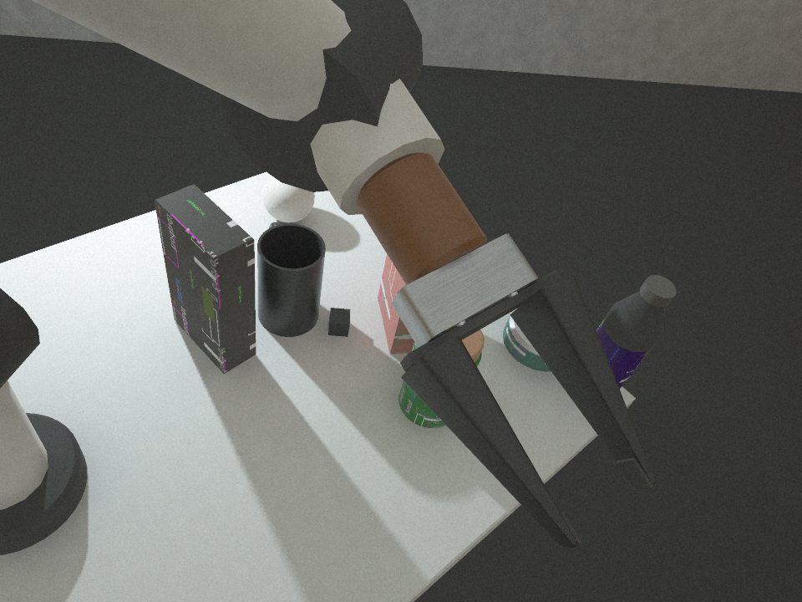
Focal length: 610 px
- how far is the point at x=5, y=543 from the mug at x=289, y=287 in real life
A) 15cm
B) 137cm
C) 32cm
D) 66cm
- C) 32cm
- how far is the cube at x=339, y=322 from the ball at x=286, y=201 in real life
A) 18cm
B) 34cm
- A) 18cm
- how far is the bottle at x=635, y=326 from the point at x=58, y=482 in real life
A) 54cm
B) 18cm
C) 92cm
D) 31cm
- A) 54cm
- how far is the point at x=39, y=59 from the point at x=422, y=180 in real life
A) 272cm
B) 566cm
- A) 272cm
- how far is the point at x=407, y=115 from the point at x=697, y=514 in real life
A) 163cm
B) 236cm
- A) 163cm
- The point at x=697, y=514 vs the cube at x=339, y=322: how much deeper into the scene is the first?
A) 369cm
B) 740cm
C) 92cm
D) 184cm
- C) 92cm
